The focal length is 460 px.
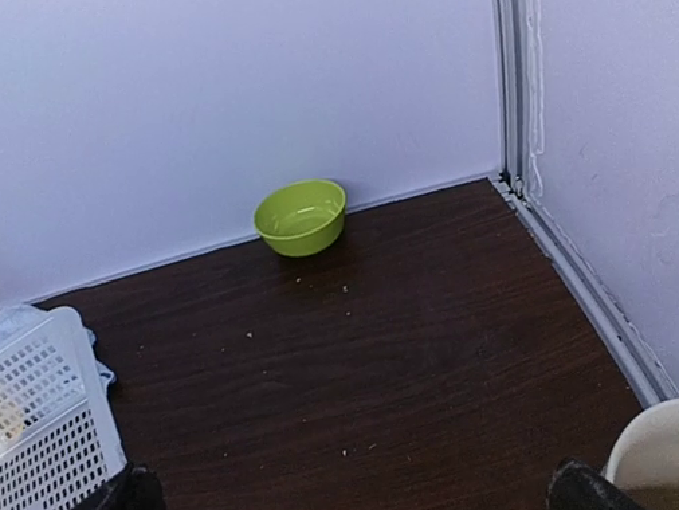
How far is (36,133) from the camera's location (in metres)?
0.480

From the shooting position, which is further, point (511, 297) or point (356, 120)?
point (356, 120)

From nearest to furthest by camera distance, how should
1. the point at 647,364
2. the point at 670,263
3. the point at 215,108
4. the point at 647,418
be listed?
the point at 647,418, the point at 670,263, the point at 647,364, the point at 215,108

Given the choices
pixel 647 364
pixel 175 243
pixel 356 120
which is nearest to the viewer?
pixel 647 364

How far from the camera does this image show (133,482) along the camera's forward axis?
3.32 inches

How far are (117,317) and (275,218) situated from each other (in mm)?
245

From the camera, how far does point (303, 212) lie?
1.896 feet

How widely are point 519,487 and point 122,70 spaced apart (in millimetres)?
573

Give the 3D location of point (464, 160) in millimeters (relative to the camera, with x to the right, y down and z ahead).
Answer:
(173, -131, 605)

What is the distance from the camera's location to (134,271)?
62.5 cm

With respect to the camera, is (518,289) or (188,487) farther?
(518,289)

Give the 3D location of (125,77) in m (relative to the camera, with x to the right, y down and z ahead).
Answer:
(-0.251, -0.207, 0.464)

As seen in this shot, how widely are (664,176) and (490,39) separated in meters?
0.283

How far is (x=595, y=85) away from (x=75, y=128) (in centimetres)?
59.5

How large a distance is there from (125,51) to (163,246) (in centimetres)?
27.9

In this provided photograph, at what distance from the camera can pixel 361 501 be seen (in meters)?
0.315

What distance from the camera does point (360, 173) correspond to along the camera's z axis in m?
0.595

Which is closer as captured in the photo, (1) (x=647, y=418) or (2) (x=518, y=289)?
(1) (x=647, y=418)

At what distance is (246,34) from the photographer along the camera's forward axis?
1.509 feet

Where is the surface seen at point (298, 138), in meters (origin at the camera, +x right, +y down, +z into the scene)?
(-0.051, -0.144, 0.551)

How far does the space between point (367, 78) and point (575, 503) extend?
51.0cm

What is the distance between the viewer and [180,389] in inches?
16.96

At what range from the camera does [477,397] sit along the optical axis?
0.359 metres
